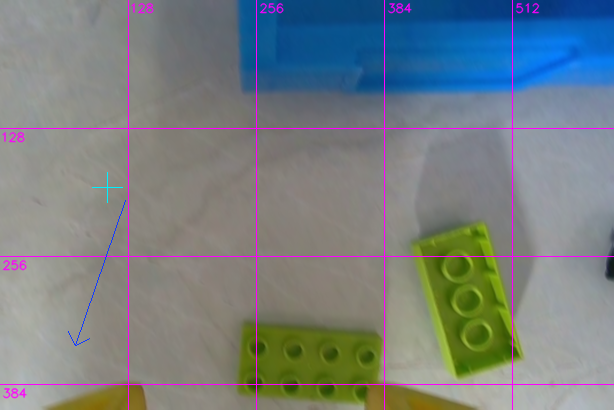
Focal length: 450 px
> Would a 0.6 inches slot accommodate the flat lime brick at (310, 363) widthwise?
no
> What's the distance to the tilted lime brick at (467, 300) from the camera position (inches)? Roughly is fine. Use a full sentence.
The distance between the lens and the tilted lime brick at (467, 300) is 8 inches.
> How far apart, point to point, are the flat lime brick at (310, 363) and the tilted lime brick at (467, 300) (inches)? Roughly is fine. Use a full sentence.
From the flat lime brick at (310, 363) to the tilted lime brick at (467, 300) it is 3 inches.
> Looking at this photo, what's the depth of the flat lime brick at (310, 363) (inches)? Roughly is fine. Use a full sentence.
The flat lime brick at (310, 363) has a depth from the camera of 8 inches.
